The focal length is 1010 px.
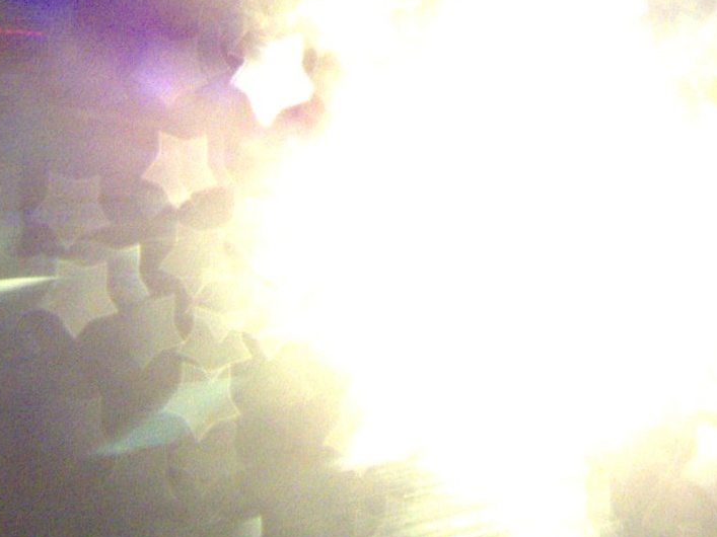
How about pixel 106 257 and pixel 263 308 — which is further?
pixel 106 257

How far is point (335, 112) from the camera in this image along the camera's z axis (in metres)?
61.3

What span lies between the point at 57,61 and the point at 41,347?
6.95 m

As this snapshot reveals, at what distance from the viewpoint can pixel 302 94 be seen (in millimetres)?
49036

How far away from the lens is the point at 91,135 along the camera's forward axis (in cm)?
2792

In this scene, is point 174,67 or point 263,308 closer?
point 263,308

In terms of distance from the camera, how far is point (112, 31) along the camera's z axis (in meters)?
28.3

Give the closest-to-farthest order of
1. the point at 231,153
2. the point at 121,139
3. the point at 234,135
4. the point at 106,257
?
the point at 106,257 → the point at 121,139 → the point at 231,153 → the point at 234,135

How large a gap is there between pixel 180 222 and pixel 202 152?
70.5 ft

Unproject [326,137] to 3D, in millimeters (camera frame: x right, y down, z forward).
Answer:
(-1638, -6380, 50039)

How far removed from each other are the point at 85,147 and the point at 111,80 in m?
2.06

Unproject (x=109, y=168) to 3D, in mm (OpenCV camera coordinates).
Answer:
(-7542, -2918, 30084)

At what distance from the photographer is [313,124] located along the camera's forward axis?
5162 centimetres

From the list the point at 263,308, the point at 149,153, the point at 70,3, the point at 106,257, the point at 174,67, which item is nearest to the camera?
the point at 263,308

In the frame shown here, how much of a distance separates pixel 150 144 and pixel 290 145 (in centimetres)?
1520

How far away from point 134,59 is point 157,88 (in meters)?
1.72

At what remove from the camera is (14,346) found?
25.3m

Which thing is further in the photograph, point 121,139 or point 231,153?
point 231,153

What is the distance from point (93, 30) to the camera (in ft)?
89.2

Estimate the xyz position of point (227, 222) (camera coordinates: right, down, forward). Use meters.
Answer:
(-2.42, -0.84, 18.58)

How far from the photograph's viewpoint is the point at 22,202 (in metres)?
25.0

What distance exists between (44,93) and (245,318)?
18.2 metres

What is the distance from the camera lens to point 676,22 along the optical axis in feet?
115
